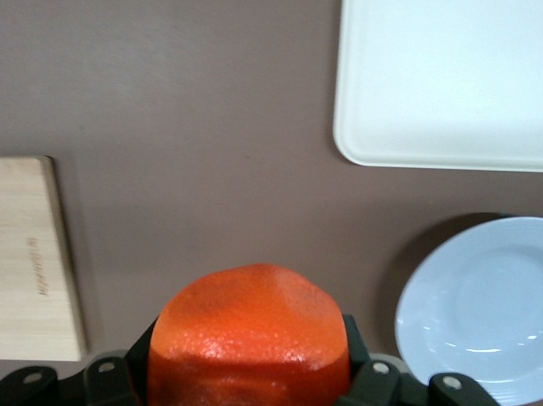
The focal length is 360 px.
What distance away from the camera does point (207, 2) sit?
0.324 meters

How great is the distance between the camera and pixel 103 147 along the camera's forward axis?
0.366 metres

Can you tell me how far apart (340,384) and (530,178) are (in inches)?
13.53

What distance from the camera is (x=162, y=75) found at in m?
0.344

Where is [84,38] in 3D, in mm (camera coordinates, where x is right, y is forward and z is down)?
(-174, 339, -153)

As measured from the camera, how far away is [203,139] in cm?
35.8

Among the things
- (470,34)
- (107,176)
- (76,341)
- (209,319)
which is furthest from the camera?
(76,341)

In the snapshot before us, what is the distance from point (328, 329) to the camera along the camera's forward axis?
12.0 cm

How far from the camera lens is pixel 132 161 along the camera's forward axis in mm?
368

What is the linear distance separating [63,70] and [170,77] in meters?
0.104

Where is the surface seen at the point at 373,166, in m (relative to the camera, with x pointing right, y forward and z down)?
(0.101, 0.355, -0.036)

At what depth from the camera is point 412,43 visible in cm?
32.2

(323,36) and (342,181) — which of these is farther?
(342,181)

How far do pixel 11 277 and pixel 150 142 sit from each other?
8.68 inches

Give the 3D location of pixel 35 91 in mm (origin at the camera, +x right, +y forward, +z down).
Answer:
(-229, 354, -109)

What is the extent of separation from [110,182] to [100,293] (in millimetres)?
132

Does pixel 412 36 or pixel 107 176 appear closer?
pixel 412 36

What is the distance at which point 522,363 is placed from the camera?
0.392 m

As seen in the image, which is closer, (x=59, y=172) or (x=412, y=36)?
(x=412, y=36)

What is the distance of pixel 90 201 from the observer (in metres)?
0.382

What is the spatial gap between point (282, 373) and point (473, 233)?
0.298 meters

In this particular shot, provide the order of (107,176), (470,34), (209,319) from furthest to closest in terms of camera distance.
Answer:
(107,176) > (470,34) > (209,319)

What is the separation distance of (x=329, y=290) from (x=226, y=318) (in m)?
0.296
